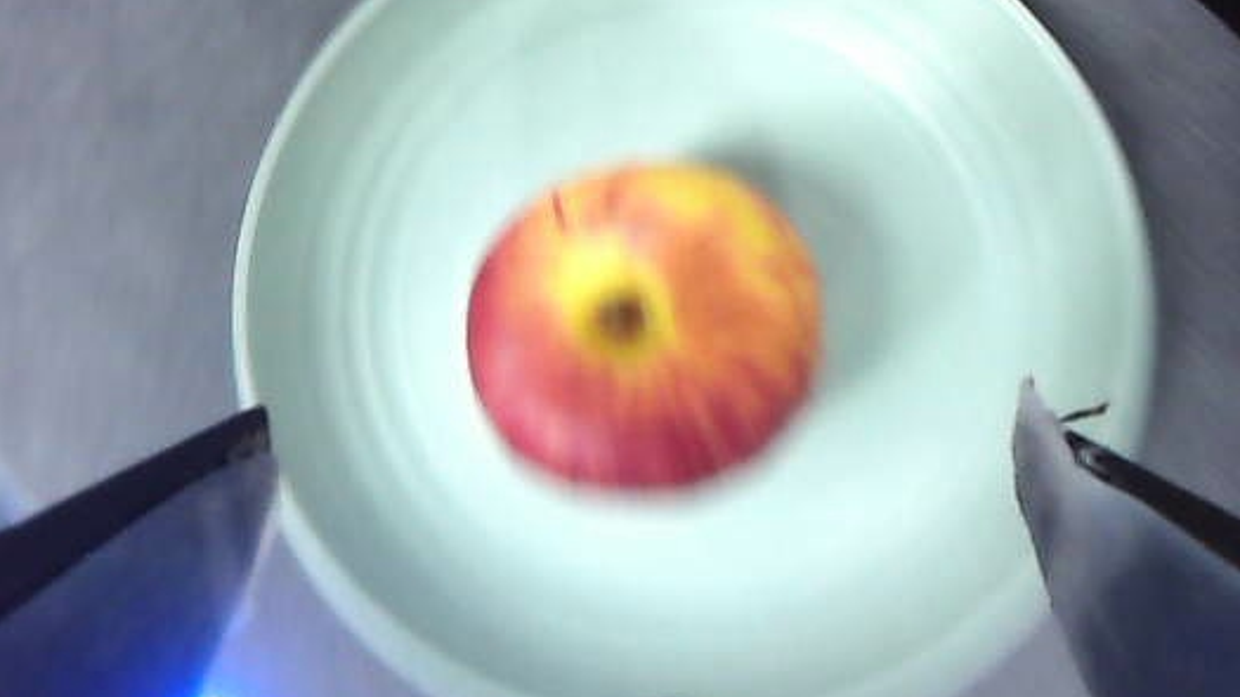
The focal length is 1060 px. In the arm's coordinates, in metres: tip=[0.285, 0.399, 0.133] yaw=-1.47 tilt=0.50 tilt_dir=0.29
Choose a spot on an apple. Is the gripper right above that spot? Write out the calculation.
Apple: at (645, 308)
Where the gripper would land: (684, 415)
Gap right in the image ~ -0.007 m
Gap up in the image ~ 0.019 m
Image right, in the arm's axes = (cos(yaw), sin(yaw)) = (cos(-1.47), sin(-1.47)) = (0.101, -0.995)
Image up, in the arm's axes = (-sin(yaw), cos(yaw)) = (0.995, 0.101)
Move = gap right * image right + gap up * image up = -0.007 * (0.101, -0.995) + 0.019 * (0.995, 0.101) = (0.018, 0.009) m
Goal = tip + move = (0.285, 0.399) + (0.018, 0.009) = (0.303, 0.408) m
Distance to move = sqrt(0.018**2 + 0.009**2) = 0.02012 m
Lined up (within 0.02 m)? 0.02012 >= 0.02, so no
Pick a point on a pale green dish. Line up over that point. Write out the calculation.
Pale green dish: at (756, 22)
Where the gripper would land: (684, 415)
Gap right in the image ~ 0.013 m
Gap up in the image ~ 0.088 m
Image right, in the arm's axes = (cos(yaw), sin(yaw)) = (cos(-1.47), sin(-1.47)) = (0.101, -0.995)
Image up, in the arm's axes = (-sin(yaw), cos(yaw)) = (0.995, 0.101)
Move = gap right * image right + gap up * image up = 0.013 * (0.101, -0.995) + 0.088 * (0.995, 0.101) = (0.089, -0.004) m
Goal = tip + move = (0.285, 0.399) + (0.089, -0.004) = (0.374, 0.395) m
Distance to move = sqrt(0.089**2 + (-0.004)**2) = 0.089 m
Lined up to begin with (within 0.02 m)? 0.089 >= 0.02, so no
